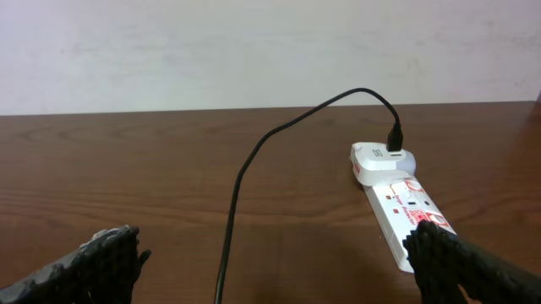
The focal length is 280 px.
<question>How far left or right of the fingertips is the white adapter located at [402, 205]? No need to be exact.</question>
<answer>right: 15 cm</answer>
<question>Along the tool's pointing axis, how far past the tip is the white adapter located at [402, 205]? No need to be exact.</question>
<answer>about 18 cm</answer>
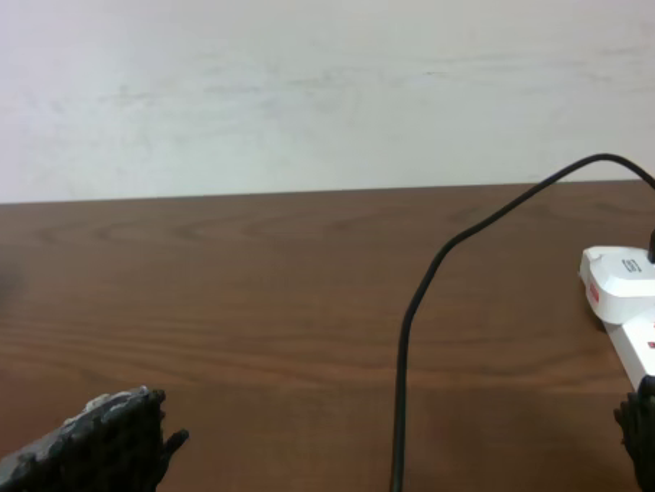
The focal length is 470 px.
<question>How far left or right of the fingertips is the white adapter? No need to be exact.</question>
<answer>right: 17 cm</answer>
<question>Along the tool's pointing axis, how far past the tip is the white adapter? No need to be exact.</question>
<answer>about 20 cm</answer>
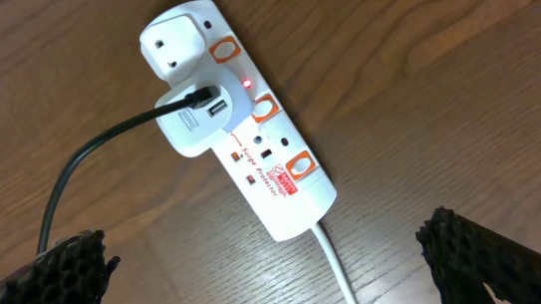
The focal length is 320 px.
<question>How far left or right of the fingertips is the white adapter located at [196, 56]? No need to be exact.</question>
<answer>left: 4 cm</answer>
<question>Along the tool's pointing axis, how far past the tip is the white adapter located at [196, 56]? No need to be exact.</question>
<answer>about 18 cm</answer>
